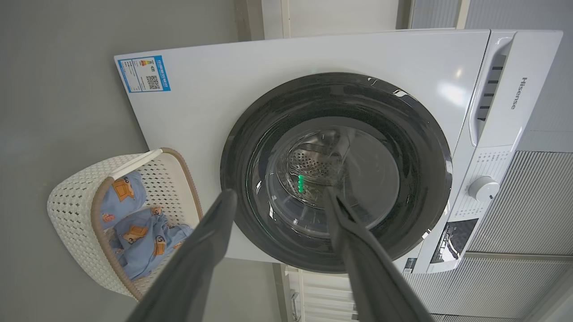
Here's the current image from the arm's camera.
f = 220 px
Measure the width of the blue energy sticker @ (x=144, y=73) from the image.
65 millimeters
How far away does the basket @ (x=76, y=196) sit from the point where this was shot?
316 millimeters
